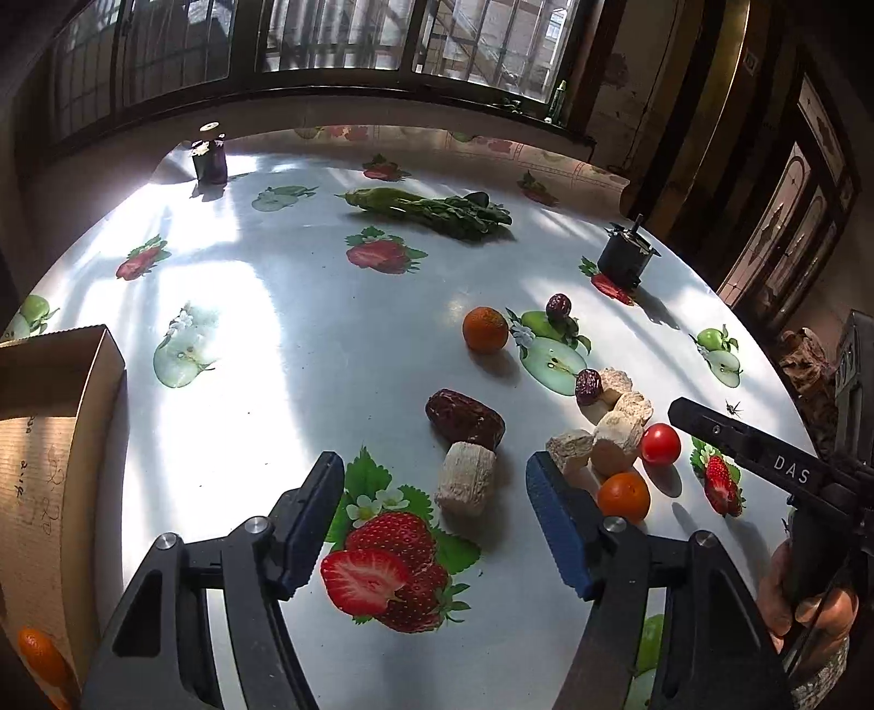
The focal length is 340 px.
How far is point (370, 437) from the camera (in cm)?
17.6
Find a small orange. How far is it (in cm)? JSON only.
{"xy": [484, 329], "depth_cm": 21.7}
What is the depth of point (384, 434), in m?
0.18
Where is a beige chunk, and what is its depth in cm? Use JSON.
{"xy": [468, 464], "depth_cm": 14.8}
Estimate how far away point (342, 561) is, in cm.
13.1
